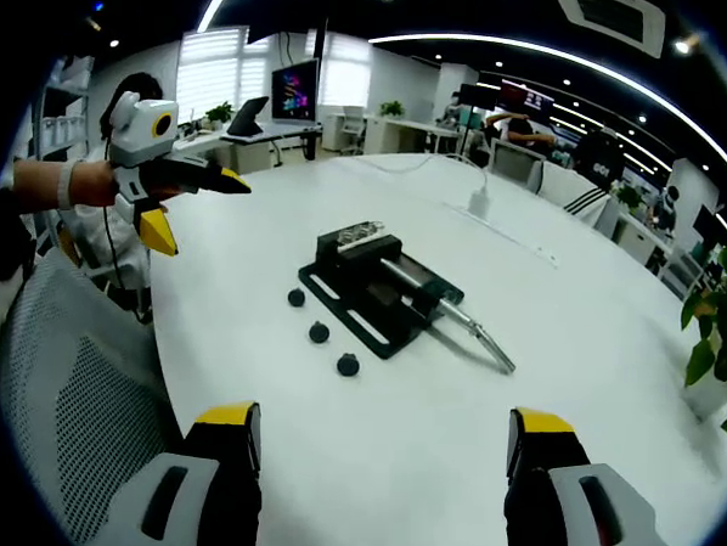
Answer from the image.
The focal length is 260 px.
| depth margin the spot at pixel (195,112) over the spot at pixel (541,276) | 2.465 m |
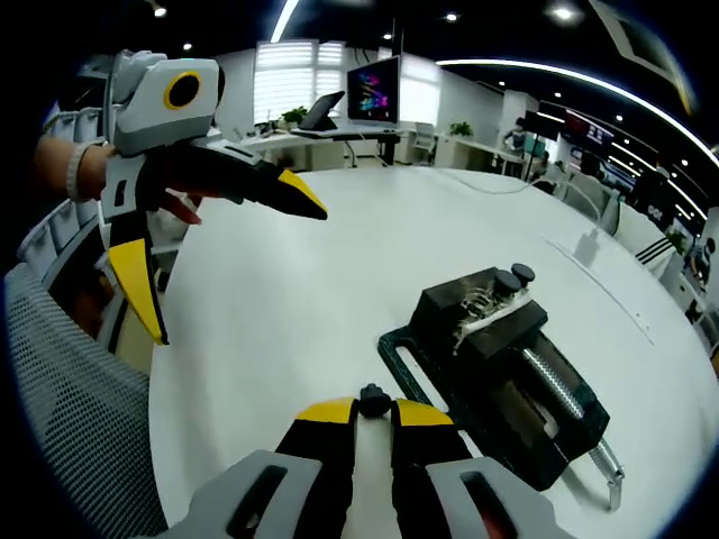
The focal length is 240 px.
| depth margin the spot at pixel (491,136) over the spot at pixel (469,131) | 0.652 m |
